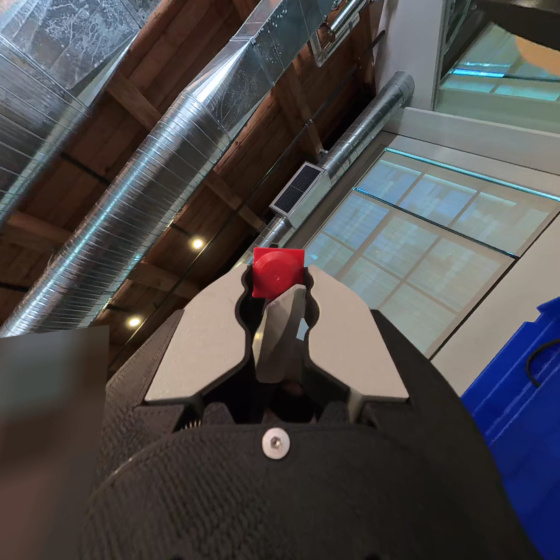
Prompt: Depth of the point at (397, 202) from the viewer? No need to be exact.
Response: ~3.1m

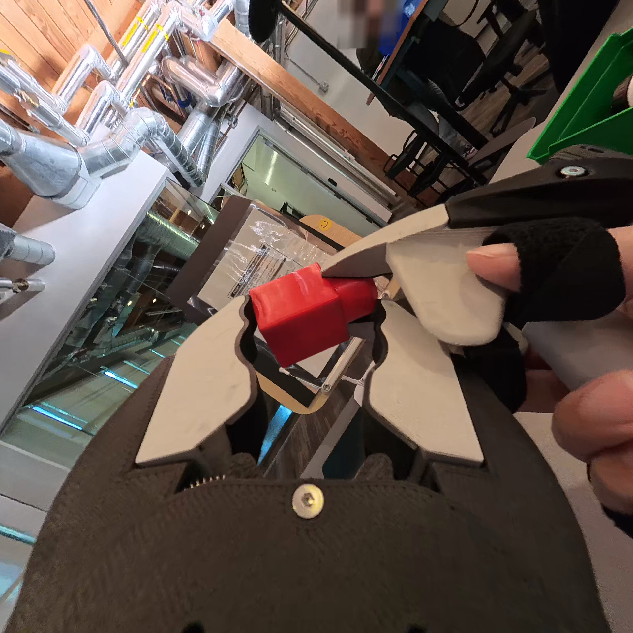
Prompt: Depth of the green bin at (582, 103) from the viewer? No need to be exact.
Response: ~0.4m

